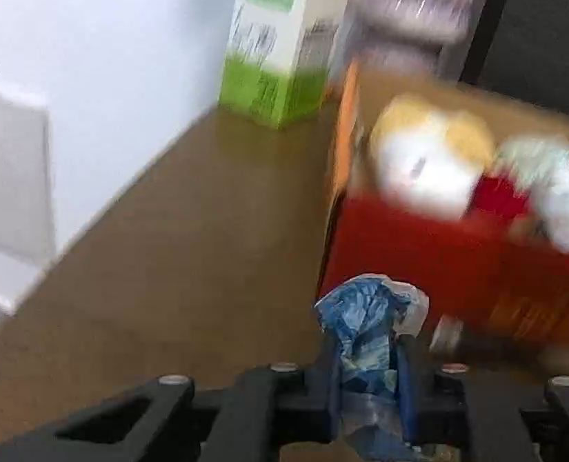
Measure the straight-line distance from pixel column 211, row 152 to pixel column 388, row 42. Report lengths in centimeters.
21.3 cm
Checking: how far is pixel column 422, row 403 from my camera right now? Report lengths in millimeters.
92 mm
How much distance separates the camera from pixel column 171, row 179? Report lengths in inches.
13.1 in
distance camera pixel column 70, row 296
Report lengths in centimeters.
23.3 cm
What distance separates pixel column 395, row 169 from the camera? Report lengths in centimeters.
31.9 cm
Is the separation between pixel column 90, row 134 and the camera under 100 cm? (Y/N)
Y
